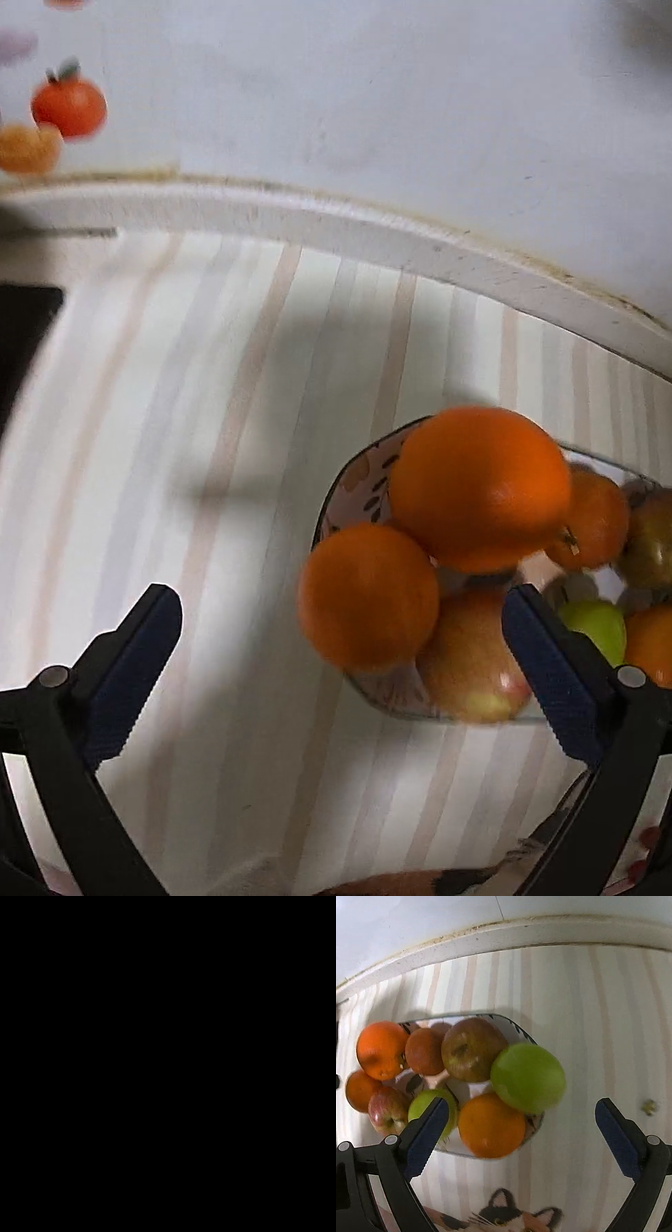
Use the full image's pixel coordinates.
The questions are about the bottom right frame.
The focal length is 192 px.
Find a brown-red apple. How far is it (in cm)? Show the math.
Pixel: (473, 1050)
Opposite edges: (455, 1079), (487, 1020)
Size in the image = sqrt((487 - 455)^2 + (1079 - 1020)^2) = 67 px
Real size ≈ 6.1 cm
Depth = focal length * real size / size in the image = 192 * 6.1 / 67 = 17.5 cm
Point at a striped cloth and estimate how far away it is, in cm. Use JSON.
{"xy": [631, 1034], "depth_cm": 19.9}
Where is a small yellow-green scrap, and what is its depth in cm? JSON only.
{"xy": [649, 1107], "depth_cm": 17.6}
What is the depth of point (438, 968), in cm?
27.4
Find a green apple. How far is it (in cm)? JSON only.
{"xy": [527, 1078], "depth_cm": 13.5}
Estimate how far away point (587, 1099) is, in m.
0.194
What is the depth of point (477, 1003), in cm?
24.5
